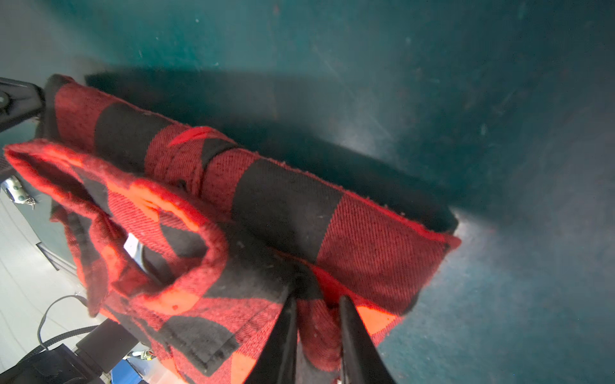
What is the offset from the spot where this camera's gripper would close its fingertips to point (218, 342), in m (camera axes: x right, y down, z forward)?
(-0.042, 0.018, 0.006)

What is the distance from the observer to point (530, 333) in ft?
0.308

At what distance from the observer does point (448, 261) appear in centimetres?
9.6

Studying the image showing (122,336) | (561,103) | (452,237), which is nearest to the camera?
(561,103)

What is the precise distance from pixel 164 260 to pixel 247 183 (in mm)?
58

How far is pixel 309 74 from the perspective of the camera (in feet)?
0.286

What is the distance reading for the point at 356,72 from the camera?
8.0 cm

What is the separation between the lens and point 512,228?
80 mm

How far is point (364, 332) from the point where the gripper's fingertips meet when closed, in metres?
0.036

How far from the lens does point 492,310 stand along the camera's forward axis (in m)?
0.097

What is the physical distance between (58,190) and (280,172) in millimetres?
122

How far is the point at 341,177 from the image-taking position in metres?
0.100

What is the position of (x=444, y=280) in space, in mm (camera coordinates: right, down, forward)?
(62, 41, 101)

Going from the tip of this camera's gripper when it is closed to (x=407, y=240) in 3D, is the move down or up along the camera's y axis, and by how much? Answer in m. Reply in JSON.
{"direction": "up", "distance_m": 0.033}

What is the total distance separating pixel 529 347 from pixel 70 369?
47.3 cm

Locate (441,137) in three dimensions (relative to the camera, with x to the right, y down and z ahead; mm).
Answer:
(46, -16, 77)

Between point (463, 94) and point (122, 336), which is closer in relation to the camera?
point (463, 94)

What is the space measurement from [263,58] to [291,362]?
107 mm

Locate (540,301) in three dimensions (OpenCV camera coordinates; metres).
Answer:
(0.092, 0.044, 0.087)

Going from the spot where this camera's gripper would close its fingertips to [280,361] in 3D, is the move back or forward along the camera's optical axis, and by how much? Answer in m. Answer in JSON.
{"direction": "back", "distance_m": 0.035}

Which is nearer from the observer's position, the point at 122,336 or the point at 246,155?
the point at 246,155

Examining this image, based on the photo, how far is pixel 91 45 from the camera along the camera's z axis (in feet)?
0.443

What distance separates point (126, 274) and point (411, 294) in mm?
137

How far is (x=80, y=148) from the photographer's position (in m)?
0.109

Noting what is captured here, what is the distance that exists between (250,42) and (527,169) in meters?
0.112

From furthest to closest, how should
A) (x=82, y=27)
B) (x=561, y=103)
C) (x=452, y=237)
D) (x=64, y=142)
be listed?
1. (x=82, y=27)
2. (x=64, y=142)
3. (x=452, y=237)
4. (x=561, y=103)

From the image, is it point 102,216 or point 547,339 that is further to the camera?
point 102,216
